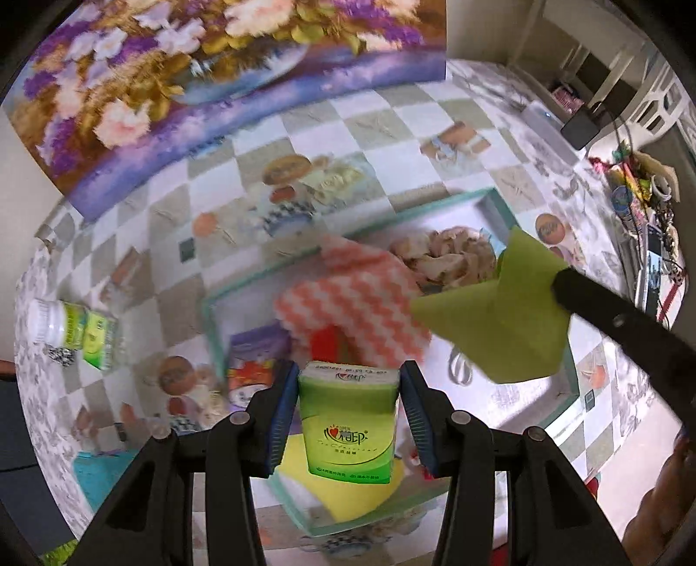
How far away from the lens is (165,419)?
0.698 feet

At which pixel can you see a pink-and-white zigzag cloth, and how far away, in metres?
[348,313], 0.199 metres

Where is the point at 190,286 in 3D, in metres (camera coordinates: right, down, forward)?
(-0.158, -0.013, 0.237)

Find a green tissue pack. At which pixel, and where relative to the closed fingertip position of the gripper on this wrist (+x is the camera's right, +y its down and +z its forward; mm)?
(349, 424), offset (2, 22, -19)

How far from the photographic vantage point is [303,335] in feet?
0.664

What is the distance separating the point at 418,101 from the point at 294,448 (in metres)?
0.407

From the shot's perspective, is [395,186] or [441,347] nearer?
[441,347]

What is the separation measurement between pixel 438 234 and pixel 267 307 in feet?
0.521

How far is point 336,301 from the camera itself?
0.652 ft

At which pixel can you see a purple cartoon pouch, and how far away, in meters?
[256, 362], 0.182 meters

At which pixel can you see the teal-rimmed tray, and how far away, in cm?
(278, 272), 21.6 cm

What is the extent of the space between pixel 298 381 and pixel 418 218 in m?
0.179

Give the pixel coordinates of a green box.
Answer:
[102,343]

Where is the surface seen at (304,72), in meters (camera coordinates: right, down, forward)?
(-0.051, -0.274, 0.233)

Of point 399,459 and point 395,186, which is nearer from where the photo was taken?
point 399,459

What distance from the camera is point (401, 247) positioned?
21.8 centimetres

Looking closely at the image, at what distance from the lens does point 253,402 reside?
88 mm

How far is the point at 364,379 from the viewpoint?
0.373 feet

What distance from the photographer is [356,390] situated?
0.110m

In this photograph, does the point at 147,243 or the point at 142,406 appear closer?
the point at 142,406

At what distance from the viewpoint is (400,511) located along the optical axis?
164 millimetres

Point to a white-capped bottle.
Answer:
(51, 322)

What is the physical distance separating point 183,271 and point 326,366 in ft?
0.682
